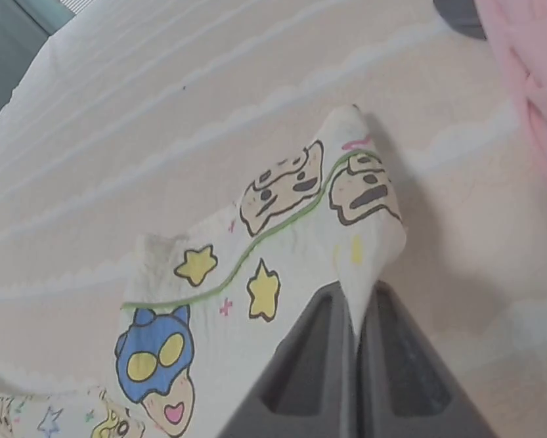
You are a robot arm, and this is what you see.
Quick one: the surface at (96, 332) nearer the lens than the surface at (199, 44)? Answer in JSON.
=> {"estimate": true}
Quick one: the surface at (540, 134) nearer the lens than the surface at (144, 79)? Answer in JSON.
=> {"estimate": true}
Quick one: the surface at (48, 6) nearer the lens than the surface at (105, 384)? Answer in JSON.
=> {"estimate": false}
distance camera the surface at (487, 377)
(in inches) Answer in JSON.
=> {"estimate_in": 3.8}
